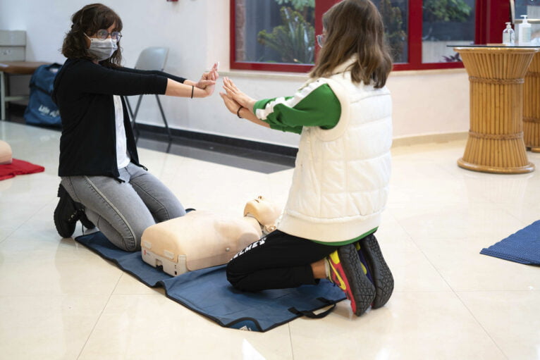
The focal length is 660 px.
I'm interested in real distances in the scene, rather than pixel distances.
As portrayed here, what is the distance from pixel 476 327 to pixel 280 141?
12.4 feet

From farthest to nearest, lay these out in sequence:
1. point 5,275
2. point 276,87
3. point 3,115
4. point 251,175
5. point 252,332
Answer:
point 3,115
point 276,87
point 251,175
point 5,275
point 252,332

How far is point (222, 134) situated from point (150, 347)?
4.41m

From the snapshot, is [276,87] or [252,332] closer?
[252,332]

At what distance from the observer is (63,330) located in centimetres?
233

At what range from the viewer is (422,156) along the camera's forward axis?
5699 mm

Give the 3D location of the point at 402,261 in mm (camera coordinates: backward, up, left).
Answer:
(-3051, -379, -612)

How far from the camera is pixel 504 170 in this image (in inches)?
193

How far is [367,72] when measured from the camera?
2.34 metres

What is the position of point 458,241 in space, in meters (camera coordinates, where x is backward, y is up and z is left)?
(-3.34, -0.31, -0.96)

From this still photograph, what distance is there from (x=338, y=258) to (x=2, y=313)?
127 cm

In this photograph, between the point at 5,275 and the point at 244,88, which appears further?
the point at 244,88

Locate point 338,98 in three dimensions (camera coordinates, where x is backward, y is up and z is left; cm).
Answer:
(-229, 28, -24)

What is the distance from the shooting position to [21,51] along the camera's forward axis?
8.95 meters

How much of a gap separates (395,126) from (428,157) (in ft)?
1.88

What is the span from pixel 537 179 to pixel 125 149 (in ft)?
9.88

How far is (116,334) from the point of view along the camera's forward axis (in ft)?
7.54

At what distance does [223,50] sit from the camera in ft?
21.4

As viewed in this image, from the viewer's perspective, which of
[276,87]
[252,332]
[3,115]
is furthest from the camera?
[3,115]

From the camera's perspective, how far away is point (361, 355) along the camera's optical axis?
214 cm

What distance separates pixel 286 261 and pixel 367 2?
996mm

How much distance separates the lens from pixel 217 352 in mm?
2158

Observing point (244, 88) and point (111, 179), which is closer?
point (111, 179)
